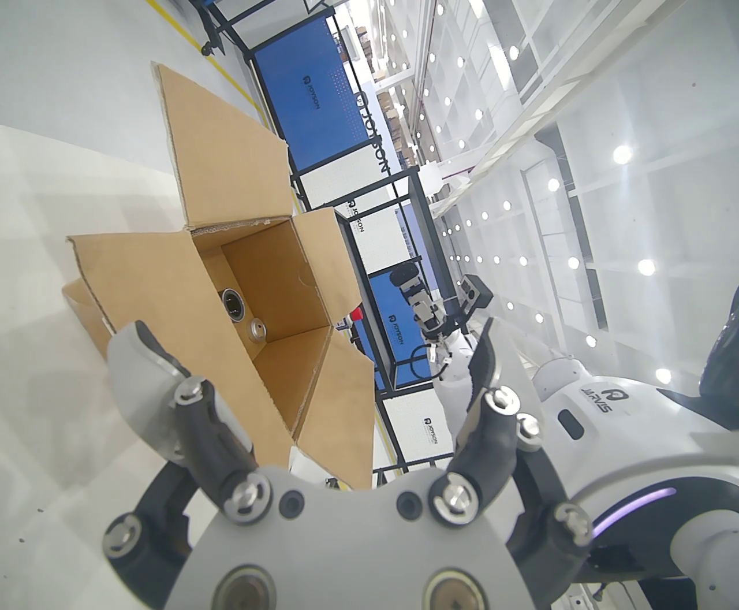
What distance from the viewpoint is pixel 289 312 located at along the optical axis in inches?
22.49

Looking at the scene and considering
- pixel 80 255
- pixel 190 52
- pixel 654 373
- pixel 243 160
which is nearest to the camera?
pixel 80 255

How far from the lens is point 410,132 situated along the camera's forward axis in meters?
5.556

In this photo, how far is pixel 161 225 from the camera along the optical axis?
0.409 meters

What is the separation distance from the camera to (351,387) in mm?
464

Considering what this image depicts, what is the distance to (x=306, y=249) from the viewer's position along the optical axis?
1.732ft

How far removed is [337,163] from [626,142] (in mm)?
3493

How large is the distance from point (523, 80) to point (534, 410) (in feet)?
16.971

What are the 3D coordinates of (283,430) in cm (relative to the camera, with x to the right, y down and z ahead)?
(-7.1, 12.3, 28.1)

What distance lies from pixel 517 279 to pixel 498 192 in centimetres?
172.8

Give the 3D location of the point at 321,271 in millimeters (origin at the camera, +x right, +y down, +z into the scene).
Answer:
(-63, -77, 556)

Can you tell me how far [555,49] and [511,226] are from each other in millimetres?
2847

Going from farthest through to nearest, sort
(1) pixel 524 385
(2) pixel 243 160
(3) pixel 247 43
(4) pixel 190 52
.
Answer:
(3) pixel 247 43
(4) pixel 190 52
(2) pixel 243 160
(1) pixel 524 385

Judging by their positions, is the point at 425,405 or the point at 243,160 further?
the point at 425,405

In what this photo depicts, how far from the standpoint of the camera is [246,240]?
20.71 inches

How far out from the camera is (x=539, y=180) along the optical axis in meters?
4.313

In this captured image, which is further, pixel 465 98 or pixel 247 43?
pixel 465 98

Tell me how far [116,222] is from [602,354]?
5843 millimetres

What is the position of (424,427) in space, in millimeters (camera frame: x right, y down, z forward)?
(881, 1468, 3416)

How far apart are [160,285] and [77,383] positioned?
154 mm

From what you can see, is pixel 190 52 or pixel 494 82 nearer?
pixel 190 52

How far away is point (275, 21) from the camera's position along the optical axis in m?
2.448

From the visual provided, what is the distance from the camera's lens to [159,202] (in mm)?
417
